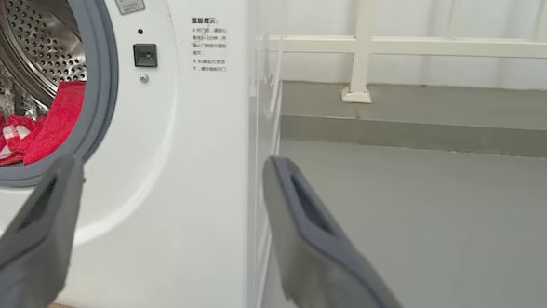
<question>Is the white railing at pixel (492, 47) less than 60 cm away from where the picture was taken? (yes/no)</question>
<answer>no</answer>
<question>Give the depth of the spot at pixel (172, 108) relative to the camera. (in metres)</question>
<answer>around 0.422 m</answer>
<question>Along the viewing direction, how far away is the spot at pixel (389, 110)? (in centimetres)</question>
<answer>around 133.0 cm</answer>
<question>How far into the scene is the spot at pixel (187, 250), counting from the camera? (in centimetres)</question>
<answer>around 48.2 cm</answer>
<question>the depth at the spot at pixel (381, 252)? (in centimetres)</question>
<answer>around 92.0 cm</answer>
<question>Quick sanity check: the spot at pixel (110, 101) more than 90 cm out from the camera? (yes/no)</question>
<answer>no</answer>
